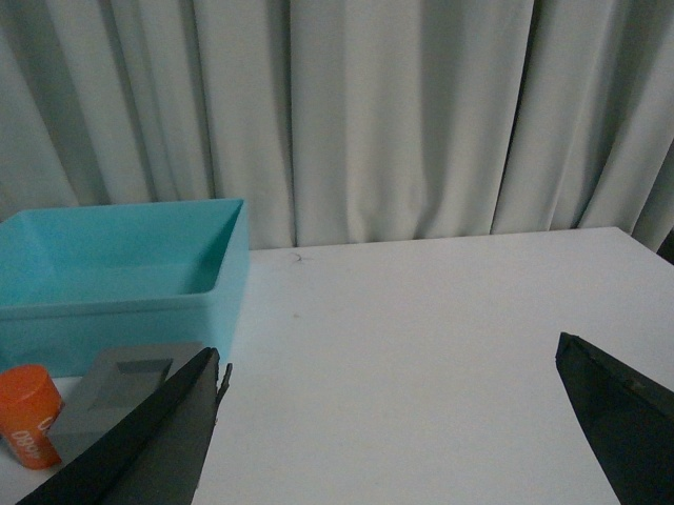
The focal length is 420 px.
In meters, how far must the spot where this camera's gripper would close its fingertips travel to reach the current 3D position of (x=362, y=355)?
0.39

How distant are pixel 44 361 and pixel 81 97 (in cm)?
32.2

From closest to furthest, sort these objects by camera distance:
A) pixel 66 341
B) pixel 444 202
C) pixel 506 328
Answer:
pixel 66 341 < pixel 506 328 < pixel 444 202

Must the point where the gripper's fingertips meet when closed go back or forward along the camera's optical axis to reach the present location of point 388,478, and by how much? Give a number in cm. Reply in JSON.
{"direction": "forward", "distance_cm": 24.9}

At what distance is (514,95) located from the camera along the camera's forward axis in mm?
560

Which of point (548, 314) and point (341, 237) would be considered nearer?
point (548, 314)

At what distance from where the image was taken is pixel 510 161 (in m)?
0.63

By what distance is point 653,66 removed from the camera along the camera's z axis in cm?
55.3

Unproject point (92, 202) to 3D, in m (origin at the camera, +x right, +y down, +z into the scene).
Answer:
(-0.369, -0.083, 0.626)

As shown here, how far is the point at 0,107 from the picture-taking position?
1.735 feet

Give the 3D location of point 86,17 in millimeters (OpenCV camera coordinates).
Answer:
(-292, -280, 483)

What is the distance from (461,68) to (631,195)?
0.37m

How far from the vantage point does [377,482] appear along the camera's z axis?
34.6 cm

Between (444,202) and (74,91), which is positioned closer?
(74,91)

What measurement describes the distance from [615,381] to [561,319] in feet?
1.63

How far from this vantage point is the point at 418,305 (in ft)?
1.80

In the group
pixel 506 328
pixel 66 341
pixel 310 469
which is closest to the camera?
pixel 310 469

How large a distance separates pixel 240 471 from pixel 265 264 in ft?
1.10

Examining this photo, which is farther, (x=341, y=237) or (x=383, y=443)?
(x=341, y=237)

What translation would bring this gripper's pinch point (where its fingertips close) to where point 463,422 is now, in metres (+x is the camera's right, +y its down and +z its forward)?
(0.112, 0.134, 0.294)

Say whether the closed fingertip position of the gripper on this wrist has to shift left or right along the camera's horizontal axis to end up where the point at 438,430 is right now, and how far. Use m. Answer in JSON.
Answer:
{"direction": "right", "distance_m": 0.086}

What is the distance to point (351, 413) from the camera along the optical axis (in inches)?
15.97

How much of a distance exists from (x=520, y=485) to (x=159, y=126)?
572 mm

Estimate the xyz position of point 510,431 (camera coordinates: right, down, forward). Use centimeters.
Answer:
(15.9, 16.1, 38.5)

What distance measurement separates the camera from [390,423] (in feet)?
1.30

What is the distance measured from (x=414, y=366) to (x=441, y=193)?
30.4cm

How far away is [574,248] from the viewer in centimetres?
66.5
